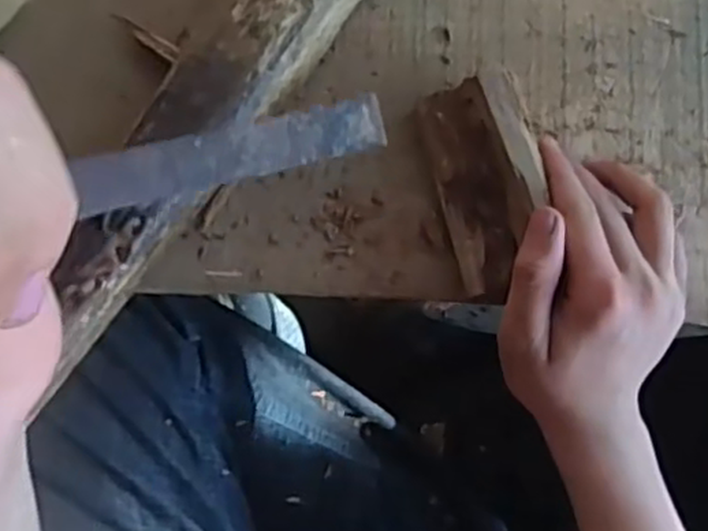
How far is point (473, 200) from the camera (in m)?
0.374
